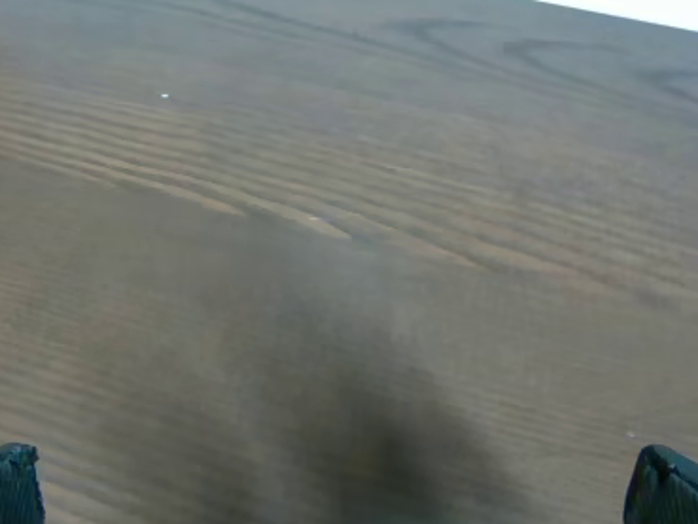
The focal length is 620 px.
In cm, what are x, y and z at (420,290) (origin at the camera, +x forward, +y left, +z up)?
(32.7, -3.7, -1.5)

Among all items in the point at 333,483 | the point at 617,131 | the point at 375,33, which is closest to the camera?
the point at 333,483

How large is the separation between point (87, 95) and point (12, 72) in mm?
60

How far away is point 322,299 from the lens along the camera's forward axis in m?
0.315

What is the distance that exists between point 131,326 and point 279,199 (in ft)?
0.379

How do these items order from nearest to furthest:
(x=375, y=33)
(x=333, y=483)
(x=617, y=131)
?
1. (x=333, y=483)
2. (x=617, y=131)
3. (x=375, y=33)

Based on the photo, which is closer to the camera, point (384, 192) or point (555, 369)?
point (555, 369)

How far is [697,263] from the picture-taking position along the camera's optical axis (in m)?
0.365

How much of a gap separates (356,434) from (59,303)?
6.17 inches

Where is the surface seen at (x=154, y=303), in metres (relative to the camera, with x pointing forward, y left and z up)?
(0.301, 0.097, -0.021)

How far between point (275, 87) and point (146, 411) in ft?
0.840

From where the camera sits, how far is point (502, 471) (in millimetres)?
267

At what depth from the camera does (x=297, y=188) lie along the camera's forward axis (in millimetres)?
368

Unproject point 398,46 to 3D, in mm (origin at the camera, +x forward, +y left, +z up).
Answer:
(490, -38, 172)

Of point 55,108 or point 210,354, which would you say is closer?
point 210,354

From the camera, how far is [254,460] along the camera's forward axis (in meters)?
0.256

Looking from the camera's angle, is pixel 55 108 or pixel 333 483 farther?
pixel 55 108

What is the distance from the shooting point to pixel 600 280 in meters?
0.348

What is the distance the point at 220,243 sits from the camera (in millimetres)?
332

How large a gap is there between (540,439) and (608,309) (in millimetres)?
95

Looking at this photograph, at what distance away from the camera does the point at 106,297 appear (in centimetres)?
30.0

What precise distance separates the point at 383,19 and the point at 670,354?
34.6 cm

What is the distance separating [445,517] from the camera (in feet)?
0.822
